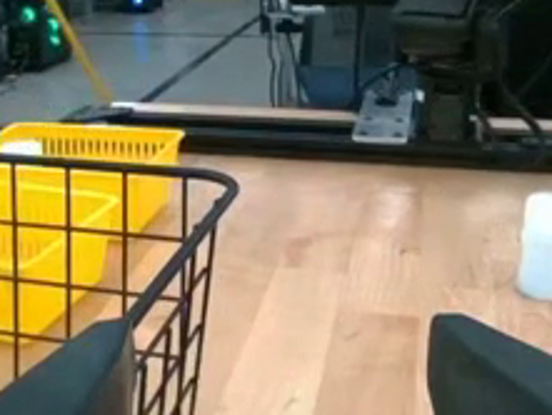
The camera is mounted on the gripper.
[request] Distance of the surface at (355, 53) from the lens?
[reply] 1222 millimeters
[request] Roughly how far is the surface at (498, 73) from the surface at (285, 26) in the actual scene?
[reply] 578 millimeters
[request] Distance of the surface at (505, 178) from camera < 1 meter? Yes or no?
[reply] yes
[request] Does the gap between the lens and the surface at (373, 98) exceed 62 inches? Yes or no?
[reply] no
